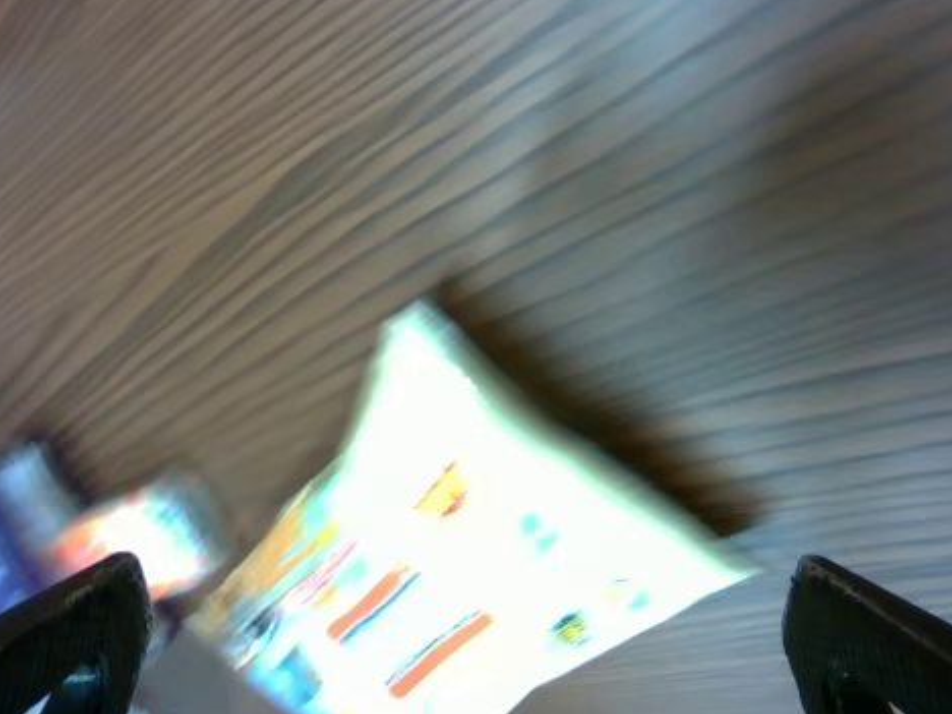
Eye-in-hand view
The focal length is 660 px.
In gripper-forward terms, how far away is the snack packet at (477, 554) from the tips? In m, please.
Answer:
That'd be 0.103 meters.
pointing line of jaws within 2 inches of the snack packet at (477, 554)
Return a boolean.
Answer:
false
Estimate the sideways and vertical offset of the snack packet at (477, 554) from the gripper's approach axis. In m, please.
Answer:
It's 0.004 meters right and 0.085 meters down in the gripper's frame.
